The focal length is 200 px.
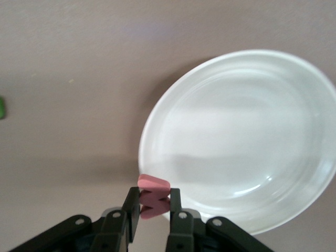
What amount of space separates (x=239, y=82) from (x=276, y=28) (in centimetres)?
5.7

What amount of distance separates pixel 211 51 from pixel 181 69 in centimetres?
3.2

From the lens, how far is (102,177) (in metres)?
0.223

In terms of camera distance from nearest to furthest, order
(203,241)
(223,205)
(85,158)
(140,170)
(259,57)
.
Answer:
(203,241)
(259,57)
(140,170)
(85,158)
(223,205)

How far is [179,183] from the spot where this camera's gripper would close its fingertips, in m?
0.061

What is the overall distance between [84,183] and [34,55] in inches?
5.35

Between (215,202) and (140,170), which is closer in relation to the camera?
(140,170)

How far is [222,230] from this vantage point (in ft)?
0.337

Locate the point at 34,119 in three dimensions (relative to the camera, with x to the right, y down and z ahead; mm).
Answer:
(-132, -7, 198)

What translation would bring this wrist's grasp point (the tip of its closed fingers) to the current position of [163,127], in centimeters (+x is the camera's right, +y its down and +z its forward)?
(0.6, -5.9, 3.2)

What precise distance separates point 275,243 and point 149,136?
0.229 meters

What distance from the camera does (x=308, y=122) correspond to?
201 millimetres

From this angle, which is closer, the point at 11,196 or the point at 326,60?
the point at 326,60

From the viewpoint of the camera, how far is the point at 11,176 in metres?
0.217

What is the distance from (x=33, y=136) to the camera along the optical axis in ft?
0.668

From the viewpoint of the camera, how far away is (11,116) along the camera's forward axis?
196 mm

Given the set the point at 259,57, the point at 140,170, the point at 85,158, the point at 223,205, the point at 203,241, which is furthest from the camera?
the point at 223,205

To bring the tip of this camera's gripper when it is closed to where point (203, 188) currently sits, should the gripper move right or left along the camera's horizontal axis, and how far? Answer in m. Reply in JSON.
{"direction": "right", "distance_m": 0.049}

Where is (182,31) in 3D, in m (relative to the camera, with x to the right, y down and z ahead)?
(0.012, -0.084, 0.178)

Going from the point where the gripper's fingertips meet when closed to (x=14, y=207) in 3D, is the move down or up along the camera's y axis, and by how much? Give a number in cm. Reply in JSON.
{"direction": "down", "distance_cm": 3.2}

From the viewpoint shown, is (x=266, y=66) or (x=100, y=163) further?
(x=100, y=163)

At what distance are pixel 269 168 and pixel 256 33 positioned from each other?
0.140 metres

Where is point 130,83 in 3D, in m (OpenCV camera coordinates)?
(-0.036, -0.041, 0.191)

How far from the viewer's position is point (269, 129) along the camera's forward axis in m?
0.208

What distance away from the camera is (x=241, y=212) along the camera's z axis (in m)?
0.236

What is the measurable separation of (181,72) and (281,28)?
0.318ft

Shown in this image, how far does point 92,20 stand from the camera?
0.564 feet
